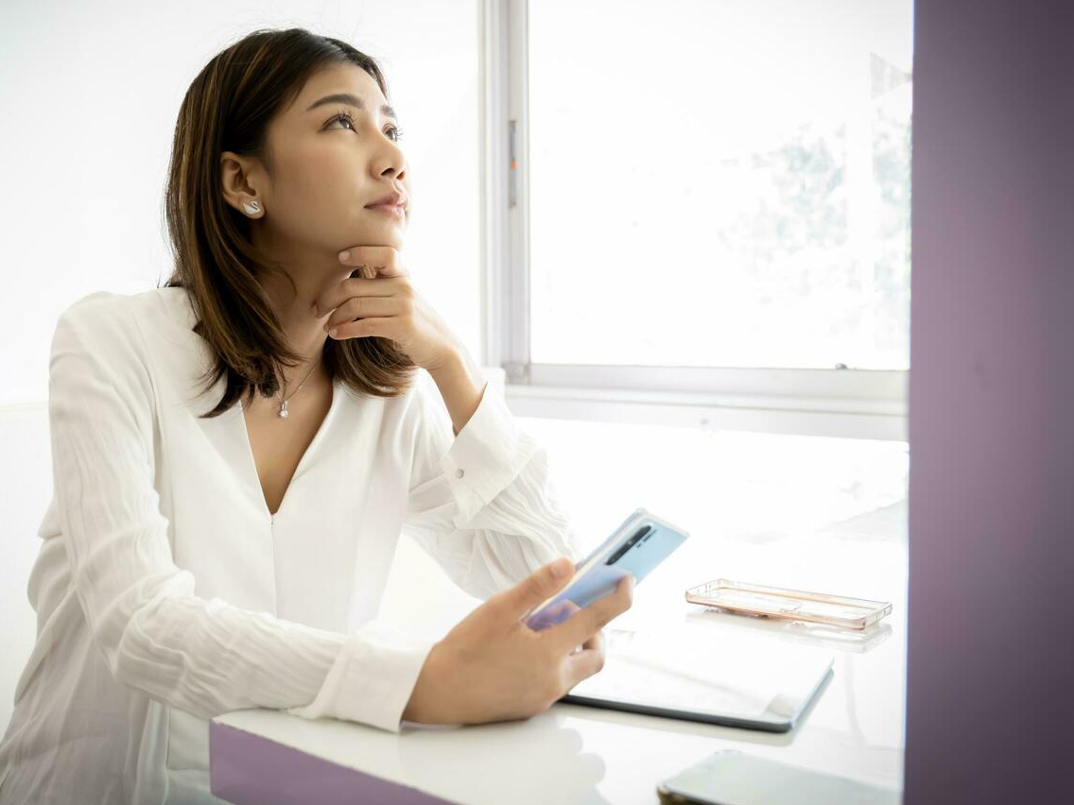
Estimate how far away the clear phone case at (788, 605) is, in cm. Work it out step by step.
Edges: (686, 591), (884, 619)
Real size ≈ 23.9 cm
Size in the image = sqrt((884 - 686)^2 + (619 - 591)^2) = 200 px
Focal length ≈ 980 px
Distance from the camera = focal length * real size / size in the image = 980 * 23.9 / 200 = 117.1 cm
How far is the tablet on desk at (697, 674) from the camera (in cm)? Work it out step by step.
Edges: (562, 702), (833, 672)
Real size ≈ 24.6 cm
Size in the image = sqrt((833 - 562)^2 + (702 - 672)^2) = 273 px
Distance from the camera = focal length * real size / size in the image = 980 * 24.6 / 273 = 88.3 cm
